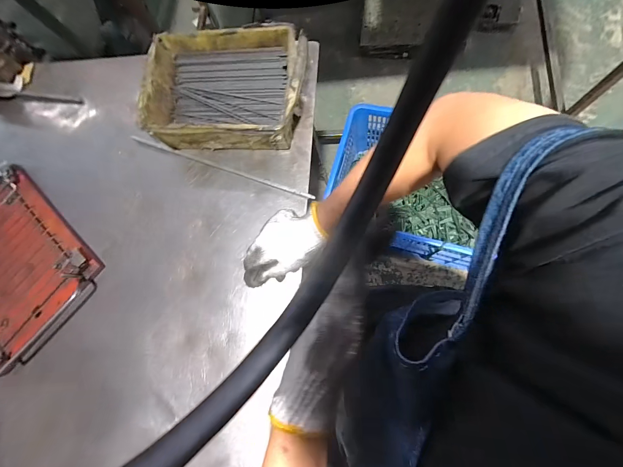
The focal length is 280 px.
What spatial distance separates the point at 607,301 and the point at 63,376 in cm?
68.1

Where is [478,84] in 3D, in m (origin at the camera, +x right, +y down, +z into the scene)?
(0.683, -0.610, 1.152)

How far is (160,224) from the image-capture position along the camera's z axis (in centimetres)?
48.5

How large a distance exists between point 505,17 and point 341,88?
0.762m

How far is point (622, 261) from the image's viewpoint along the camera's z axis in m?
0.106

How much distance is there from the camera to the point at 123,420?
430 millimetres

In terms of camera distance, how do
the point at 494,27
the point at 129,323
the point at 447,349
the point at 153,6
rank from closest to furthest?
the point at 447,349, the point at 129,323, the point at 494,27, the point at 153,6

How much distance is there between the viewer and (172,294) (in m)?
0.452

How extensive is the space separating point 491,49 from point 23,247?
1581 mm

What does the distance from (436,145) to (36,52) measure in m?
2.239

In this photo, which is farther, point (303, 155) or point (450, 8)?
point (450, 8)

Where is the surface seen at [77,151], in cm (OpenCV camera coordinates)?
(-47.7, -16.7, 57.3)

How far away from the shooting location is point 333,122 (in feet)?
4.087

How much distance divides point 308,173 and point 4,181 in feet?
1.811

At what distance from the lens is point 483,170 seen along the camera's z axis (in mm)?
176

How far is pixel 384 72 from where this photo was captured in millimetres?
1279

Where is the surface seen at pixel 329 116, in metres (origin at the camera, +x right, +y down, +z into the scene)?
(0.082, -0.519, 1.253)

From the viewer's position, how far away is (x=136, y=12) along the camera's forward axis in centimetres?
143.6

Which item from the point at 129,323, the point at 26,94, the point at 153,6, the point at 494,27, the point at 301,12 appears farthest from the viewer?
the point at 301,12

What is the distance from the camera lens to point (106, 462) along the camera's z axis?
422 mm

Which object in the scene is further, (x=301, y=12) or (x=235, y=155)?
(x=301, y=12)

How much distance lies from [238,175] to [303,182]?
4.35 inches

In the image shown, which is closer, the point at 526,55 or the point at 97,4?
the point at 526,55
